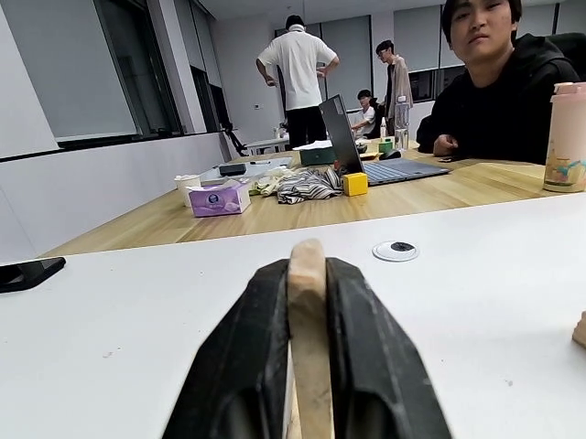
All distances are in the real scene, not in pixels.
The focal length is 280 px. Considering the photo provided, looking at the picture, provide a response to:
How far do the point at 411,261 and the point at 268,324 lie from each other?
0.24 m

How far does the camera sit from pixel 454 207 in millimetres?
432

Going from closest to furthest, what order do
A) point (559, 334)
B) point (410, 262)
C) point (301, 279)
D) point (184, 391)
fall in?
point (184, 391), point (301, 279), point (559, 334), point (410, 262)

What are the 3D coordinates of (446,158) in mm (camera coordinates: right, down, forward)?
(429, -239, 819)

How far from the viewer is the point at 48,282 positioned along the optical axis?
1.164 ft

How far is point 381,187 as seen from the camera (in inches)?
23.62

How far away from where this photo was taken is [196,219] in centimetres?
56.9

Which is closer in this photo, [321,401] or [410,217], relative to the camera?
[321,401]

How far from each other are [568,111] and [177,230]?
26.54 inches

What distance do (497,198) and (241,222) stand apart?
0.43 metres

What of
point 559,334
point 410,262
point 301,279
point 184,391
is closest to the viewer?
point 184,391

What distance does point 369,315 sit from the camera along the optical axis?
0.214 feet

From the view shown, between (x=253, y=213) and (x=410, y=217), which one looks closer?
(x=410, y=217)

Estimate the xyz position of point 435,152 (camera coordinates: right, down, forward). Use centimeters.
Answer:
(43.2, -28.1, 89.2)

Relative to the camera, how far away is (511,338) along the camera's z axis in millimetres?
183

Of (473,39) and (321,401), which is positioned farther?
(473,39)

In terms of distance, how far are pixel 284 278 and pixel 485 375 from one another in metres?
0.15

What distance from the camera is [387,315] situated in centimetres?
6.8

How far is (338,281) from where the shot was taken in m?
0.08

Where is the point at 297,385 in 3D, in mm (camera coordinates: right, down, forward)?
(-1, 48, 91)

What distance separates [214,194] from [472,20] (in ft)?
2.43

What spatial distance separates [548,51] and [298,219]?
755 mm

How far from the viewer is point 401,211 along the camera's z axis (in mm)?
446
